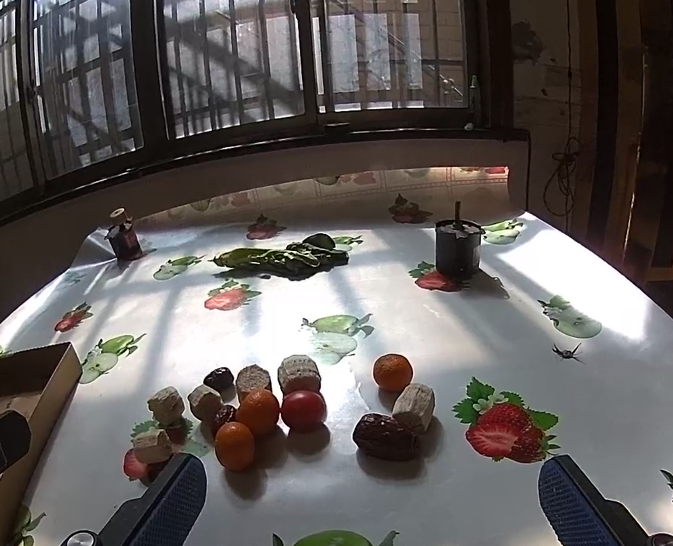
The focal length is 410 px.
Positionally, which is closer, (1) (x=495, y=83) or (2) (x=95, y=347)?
(2) (x=95, y=347)

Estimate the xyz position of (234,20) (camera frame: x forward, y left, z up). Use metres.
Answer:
(1.281, 0.397, 0.969)

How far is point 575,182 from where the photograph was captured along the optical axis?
1.338 metres

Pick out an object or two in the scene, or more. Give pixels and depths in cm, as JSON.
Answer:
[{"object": "beige chunk", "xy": [414, 406], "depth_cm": 25.8}]

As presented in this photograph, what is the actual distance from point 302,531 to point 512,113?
4.798 ft

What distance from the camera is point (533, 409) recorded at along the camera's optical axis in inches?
10.54

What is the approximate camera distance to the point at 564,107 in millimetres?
1251

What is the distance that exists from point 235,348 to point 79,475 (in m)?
0.198

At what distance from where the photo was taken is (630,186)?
1.047 metres

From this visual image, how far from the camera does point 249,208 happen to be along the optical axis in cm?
77.5

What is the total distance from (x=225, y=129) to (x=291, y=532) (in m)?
1.480

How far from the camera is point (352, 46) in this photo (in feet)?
4.306

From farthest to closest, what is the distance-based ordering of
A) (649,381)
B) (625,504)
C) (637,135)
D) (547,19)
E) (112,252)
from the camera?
(547,19), (637,135), (112,252), (649,381), (625,504)

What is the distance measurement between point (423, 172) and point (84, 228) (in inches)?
53.60

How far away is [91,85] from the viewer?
1.336 m

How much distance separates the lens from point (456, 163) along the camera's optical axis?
4.451 feet

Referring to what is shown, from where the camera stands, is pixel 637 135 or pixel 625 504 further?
pixel 637 135

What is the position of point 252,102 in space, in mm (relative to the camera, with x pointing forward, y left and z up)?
(1422, 324, 658)
